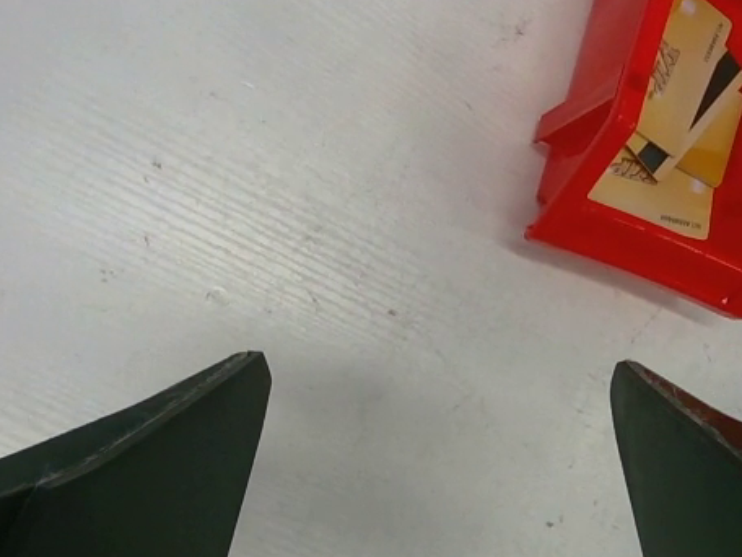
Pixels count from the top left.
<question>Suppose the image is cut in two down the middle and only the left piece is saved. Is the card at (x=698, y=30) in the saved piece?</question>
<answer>No</answer>
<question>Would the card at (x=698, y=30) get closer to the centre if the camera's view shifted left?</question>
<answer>No</answer>
